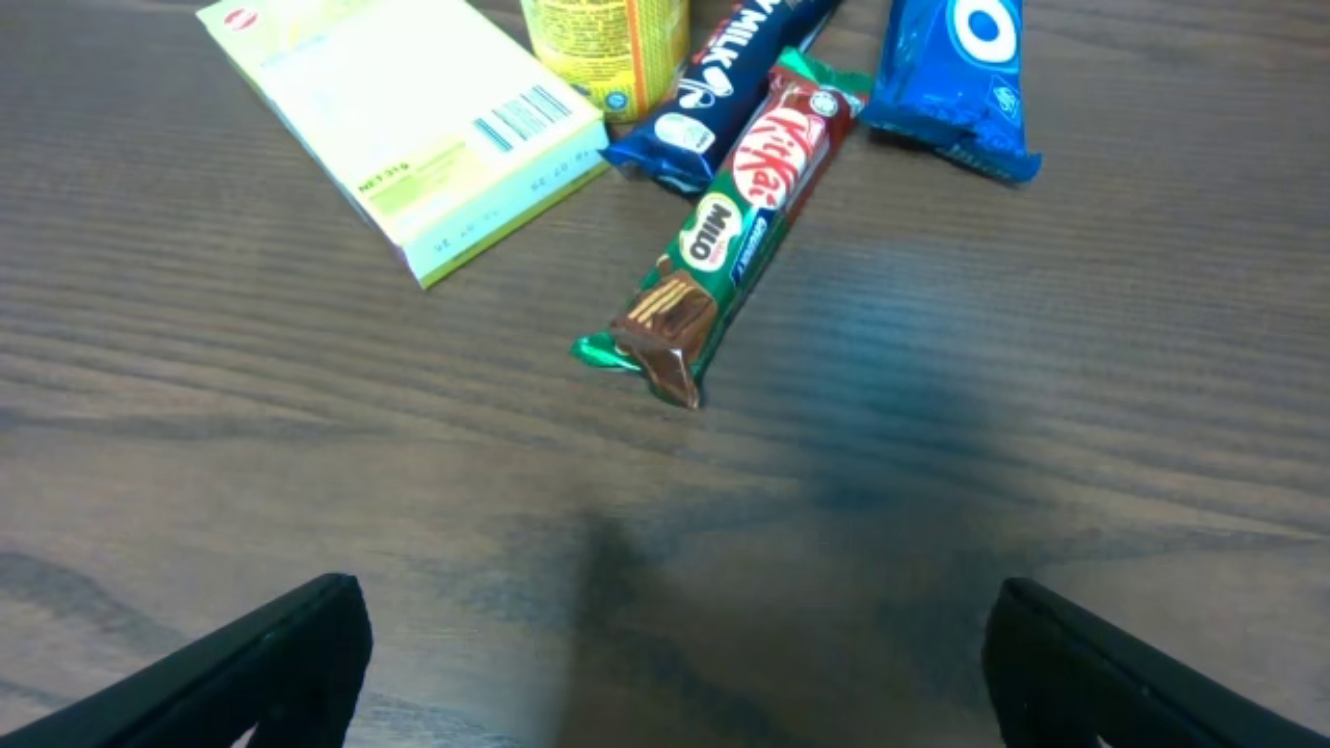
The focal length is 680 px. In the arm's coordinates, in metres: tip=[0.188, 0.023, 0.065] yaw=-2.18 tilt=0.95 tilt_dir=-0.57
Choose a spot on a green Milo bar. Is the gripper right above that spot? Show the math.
Green Milo bar: pixel (657, 341)
Where the gripper would land: (678, 662)
Gap right in the image ≈ -0.005 m
Gap up in the image ≈ 0.079 m
Image right, in the arm's axes = (cos(yaw), sin(yaw)) = (cos(-2.18), sin(-2.18)) = (-0.572, -0.820)
Image up, in the arm's axes = (-sin(yaw), cos(yaw)) = (0.820, -0.572)
Move = gap right × image right + gap up × image up = -0.005 × (-0.572, -0.820) + 0.079 × (0.820, -0.572) = (0.068, -0.041) m
Target = tip + move = (0.188, 0.023) + (0.068, -0.041) = (0.256, -0.018) m
Length of the move = √(0.068² + (-0.041)²) = 0.079 m
Lined up (within 0.02 m)? 0.079 ≥ 0.02, so no
